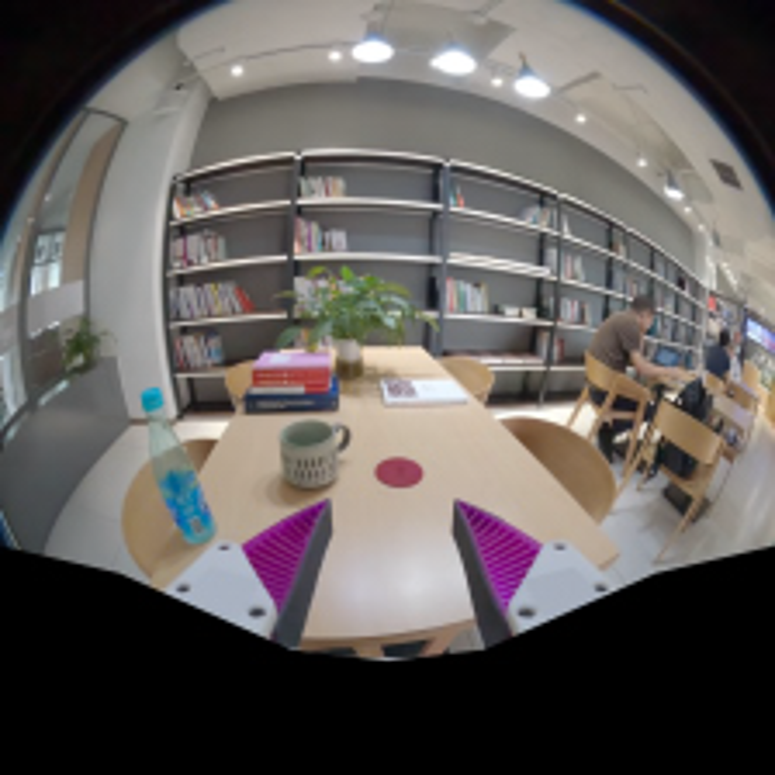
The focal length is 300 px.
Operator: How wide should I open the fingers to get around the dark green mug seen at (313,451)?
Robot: 9.0 centimetres.
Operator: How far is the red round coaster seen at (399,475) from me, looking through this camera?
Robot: 53.2 centimetres.
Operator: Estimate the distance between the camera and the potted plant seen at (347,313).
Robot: 86.3 centimetres.
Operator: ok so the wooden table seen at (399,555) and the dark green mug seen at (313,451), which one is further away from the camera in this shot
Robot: The dark green mug.
